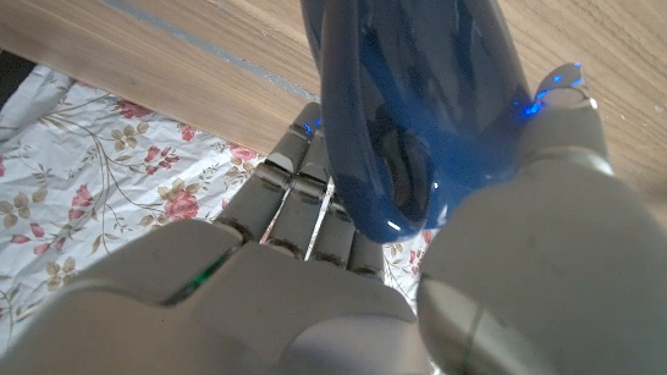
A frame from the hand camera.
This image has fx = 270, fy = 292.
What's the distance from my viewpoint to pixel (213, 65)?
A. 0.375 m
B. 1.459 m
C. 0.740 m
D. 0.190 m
A. 0.375 m
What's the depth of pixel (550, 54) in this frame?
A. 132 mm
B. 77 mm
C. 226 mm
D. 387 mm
C. 226 mm
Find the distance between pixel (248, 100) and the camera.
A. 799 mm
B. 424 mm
B. 424 mm
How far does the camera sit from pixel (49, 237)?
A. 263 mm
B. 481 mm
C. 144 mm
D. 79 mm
B. 481 mm
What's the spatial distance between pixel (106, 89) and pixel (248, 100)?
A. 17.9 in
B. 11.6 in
B. 11.6 in
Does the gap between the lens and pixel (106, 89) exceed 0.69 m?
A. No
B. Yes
A. No
